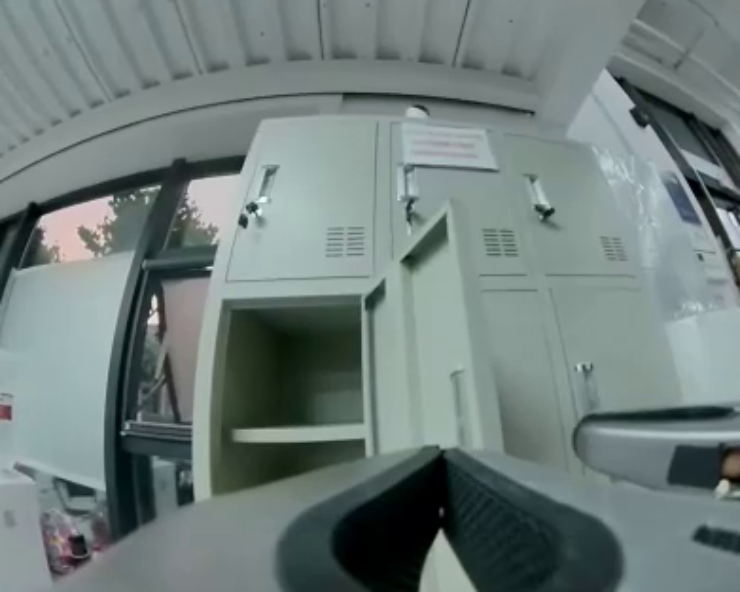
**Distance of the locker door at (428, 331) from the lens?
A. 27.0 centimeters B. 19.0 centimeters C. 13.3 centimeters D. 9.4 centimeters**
A

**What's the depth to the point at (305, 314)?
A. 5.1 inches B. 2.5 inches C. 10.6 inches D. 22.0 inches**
D

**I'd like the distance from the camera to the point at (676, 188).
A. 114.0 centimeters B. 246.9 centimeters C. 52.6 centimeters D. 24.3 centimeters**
A

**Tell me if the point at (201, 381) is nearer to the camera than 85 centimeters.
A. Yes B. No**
A

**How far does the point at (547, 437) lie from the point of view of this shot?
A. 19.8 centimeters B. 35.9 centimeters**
B

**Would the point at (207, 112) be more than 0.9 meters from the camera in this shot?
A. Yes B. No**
A

